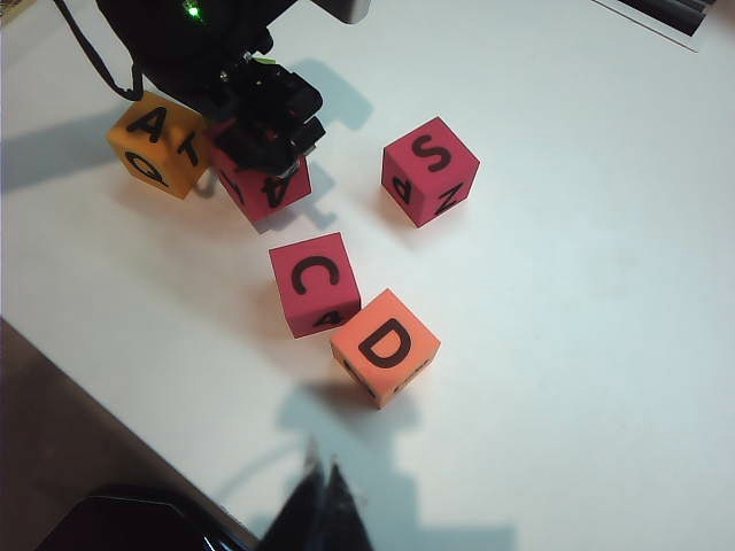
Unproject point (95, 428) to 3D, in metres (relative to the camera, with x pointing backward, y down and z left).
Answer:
(-1.069, 0.315, 0.567)

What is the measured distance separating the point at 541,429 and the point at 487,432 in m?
0.037

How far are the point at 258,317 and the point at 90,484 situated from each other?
35.16 inches

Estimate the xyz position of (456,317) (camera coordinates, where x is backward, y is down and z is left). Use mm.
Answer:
(-387, 32, -61)

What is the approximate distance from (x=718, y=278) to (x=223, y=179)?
0.382 m

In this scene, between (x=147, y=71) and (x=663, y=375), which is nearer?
(x=147, y=71)

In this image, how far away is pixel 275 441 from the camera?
353mm

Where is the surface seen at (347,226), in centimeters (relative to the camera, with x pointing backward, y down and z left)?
(-41.3, -3.7, 2.1)

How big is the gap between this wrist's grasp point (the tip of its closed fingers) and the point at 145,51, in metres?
0.234

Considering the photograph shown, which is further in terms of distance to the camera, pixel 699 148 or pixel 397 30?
pixel 397 30

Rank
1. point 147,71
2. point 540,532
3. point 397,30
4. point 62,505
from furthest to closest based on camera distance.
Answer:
point 62,505 > point 397,30 > point 540,532 > point 147,71

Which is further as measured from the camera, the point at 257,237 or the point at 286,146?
the point at 257,237

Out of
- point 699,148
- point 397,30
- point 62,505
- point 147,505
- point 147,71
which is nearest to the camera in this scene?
point 147,71

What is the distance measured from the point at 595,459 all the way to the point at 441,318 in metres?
0.139

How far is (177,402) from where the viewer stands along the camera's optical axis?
0.361m

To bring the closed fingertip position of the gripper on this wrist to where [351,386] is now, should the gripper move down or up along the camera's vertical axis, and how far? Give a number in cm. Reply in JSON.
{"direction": "down", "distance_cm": 4.2}

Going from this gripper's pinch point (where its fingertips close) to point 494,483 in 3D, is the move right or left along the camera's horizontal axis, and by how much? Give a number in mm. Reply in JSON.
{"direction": "right", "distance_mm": 88}

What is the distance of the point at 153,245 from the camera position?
0.404 meters

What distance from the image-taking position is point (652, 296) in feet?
1.299

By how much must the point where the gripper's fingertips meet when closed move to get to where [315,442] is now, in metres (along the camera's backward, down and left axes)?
(-0.257, 0.077, 0.031)

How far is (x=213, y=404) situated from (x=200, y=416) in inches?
0.42

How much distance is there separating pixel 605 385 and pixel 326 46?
37.1 centimetres

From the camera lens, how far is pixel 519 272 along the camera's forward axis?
15.80 inches

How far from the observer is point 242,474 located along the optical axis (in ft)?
1.131

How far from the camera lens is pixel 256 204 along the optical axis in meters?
0.370

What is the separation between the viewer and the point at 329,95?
1.508 feet

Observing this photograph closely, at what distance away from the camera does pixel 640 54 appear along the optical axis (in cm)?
48.4
